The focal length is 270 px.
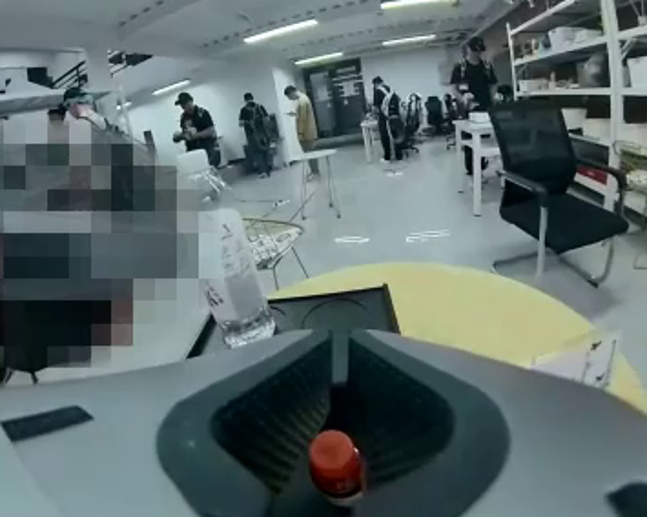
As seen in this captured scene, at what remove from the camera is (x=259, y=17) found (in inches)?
128.96

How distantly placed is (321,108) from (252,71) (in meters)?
1.436

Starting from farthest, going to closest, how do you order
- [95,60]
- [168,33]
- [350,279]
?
[168,33]
[95,60]
[350,279]

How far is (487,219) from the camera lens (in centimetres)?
210.2

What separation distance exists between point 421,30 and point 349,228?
4204 mm

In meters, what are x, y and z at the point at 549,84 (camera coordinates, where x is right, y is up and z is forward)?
(2.527, 1.779, 2.072)

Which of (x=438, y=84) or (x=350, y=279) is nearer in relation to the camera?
(x=350, y=279)

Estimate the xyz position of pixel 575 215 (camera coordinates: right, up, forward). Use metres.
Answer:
(1.183, 0.140, 1.008)

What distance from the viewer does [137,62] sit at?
4.041 metres

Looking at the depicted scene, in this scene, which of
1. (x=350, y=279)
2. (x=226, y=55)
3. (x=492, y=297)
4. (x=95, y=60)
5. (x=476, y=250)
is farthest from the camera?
(x=226, y=55)

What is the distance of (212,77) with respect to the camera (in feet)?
13.632

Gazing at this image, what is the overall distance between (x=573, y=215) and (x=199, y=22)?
4979 mm

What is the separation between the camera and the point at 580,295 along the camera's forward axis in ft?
3.752

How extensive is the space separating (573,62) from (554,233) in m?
2.872

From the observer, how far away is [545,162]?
3.636 ft

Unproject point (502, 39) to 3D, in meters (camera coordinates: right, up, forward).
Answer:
(3.160, 3.644, 3.226)

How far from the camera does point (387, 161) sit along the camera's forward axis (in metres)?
4.659

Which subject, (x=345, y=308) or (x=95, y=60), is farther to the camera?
(x=95, y=60)

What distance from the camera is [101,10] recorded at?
187.2 centimetres

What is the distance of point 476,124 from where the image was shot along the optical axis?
6.477ft

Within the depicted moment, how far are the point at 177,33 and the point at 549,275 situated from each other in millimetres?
5542

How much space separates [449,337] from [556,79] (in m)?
3.655
